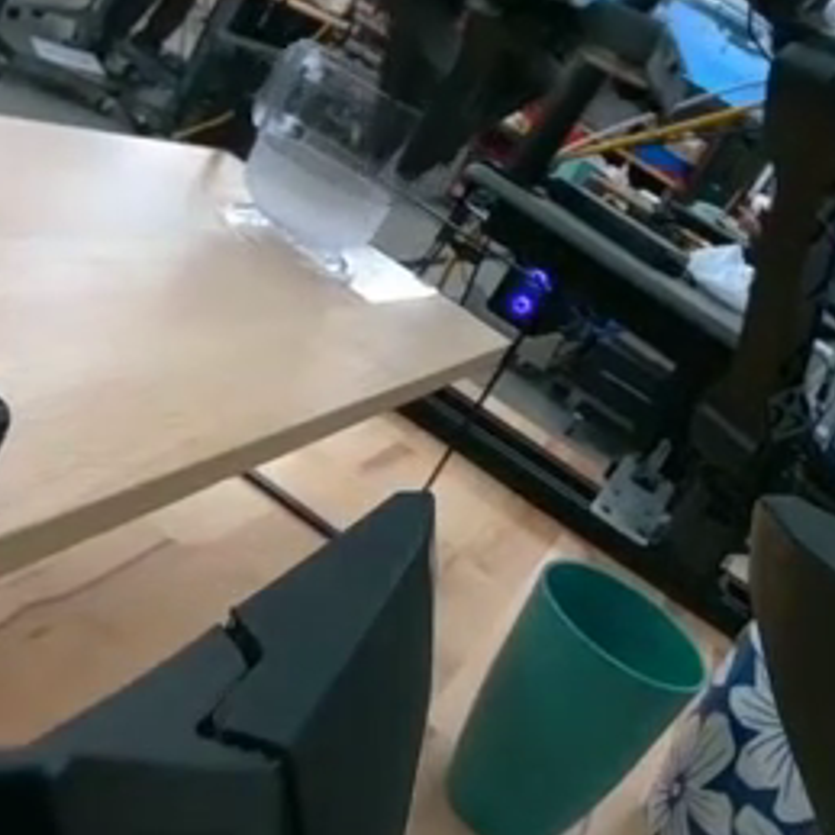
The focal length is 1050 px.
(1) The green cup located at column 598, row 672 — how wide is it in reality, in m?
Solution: 0.068 m
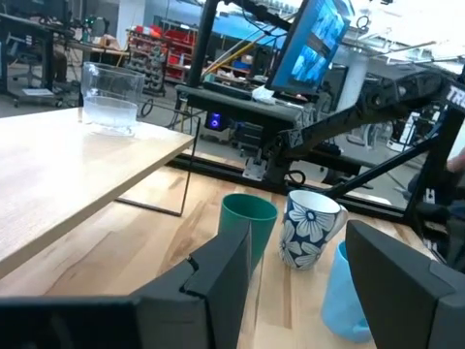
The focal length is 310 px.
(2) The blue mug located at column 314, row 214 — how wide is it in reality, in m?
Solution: 0.078 m
